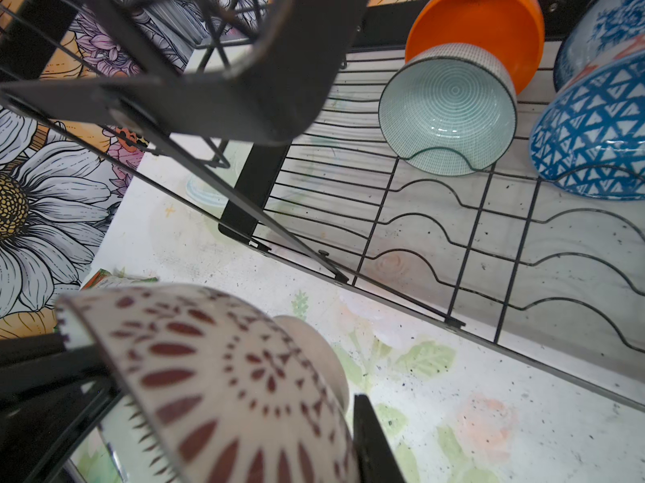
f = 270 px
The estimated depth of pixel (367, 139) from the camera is 33 cm.
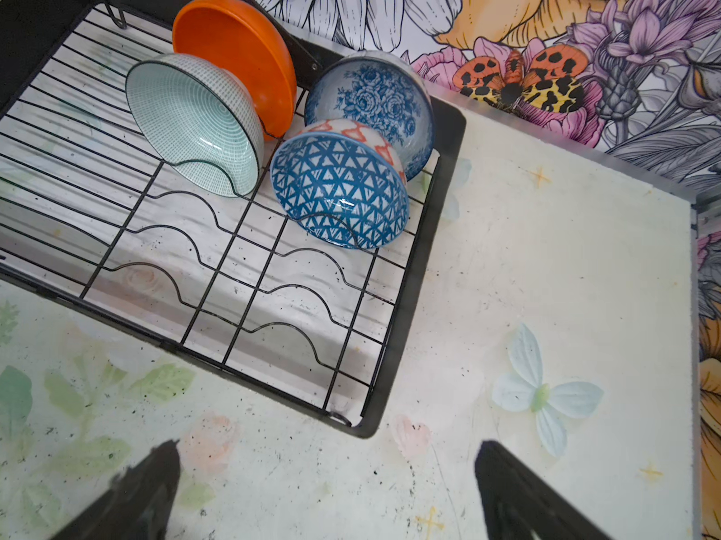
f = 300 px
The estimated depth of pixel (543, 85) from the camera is 40 cm.
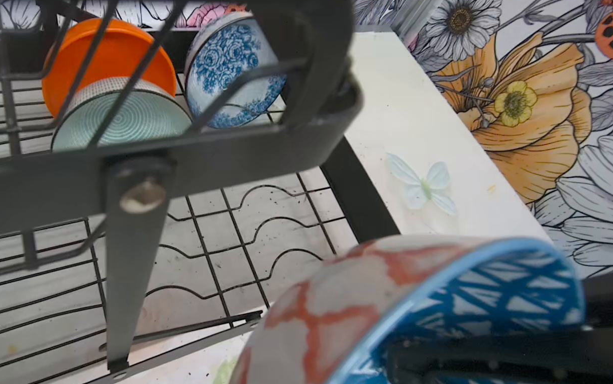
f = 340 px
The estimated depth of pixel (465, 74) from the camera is 69 cm.
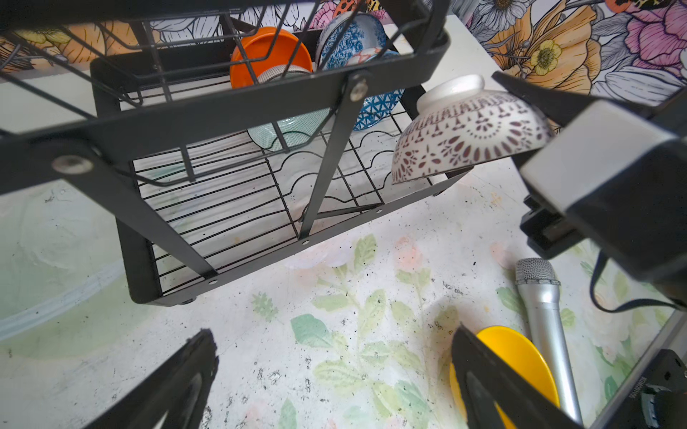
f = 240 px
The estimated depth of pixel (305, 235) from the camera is 26 cm.
